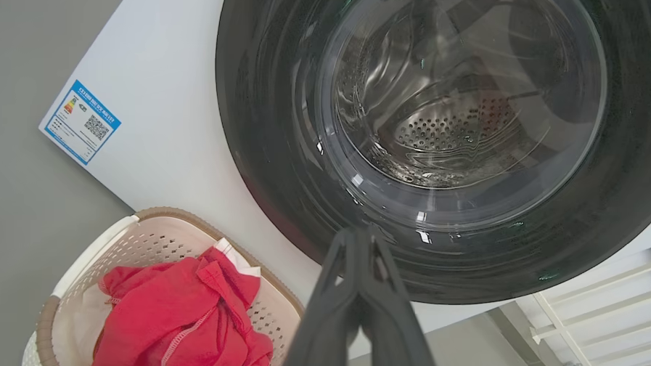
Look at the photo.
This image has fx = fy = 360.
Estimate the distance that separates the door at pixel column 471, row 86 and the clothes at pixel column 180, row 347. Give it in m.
About 0.384 meters
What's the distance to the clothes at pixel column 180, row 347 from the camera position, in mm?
About 356 millimeters
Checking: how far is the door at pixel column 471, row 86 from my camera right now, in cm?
About 35.1 centimeters
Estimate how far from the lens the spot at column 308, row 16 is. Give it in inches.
About 12.3 inches
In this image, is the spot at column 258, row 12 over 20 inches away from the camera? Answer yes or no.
No
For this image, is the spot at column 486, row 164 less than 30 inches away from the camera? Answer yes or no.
Yes
